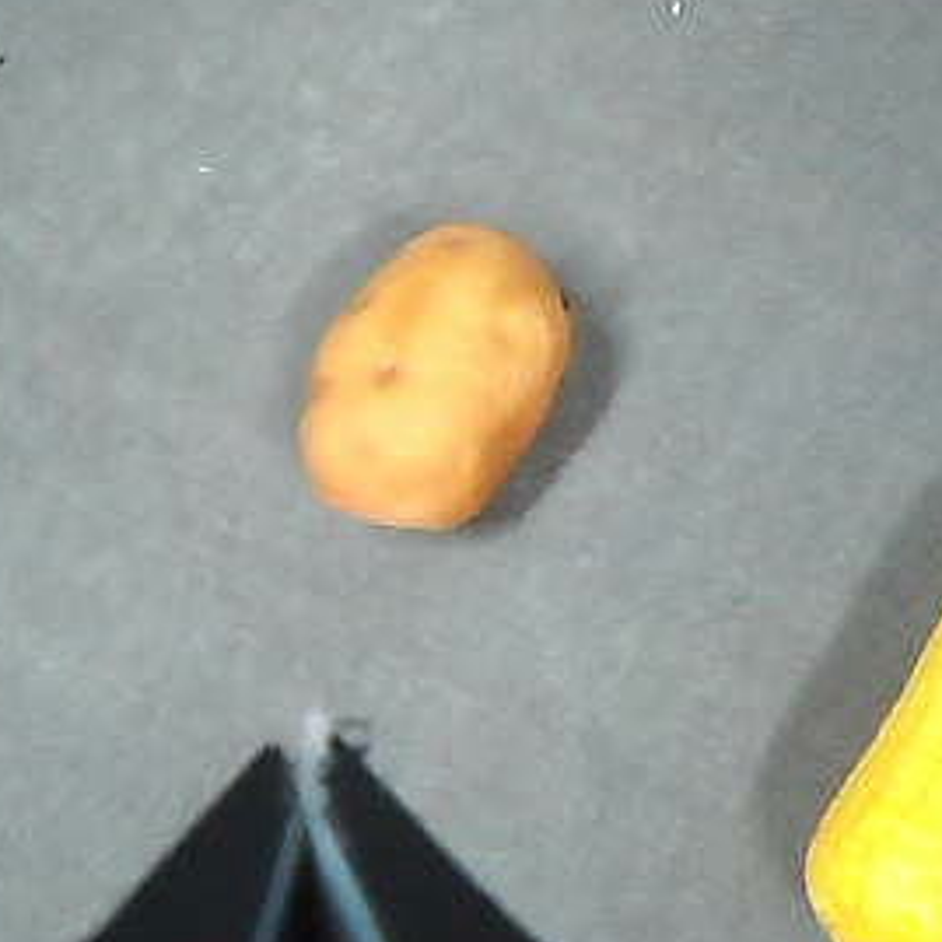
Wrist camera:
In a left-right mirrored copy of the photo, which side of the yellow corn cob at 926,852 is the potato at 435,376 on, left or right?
Right
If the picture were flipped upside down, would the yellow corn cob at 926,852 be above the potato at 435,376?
Yes
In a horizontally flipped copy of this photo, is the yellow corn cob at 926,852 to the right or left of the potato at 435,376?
Left
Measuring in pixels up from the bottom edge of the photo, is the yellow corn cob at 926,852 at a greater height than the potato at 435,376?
No
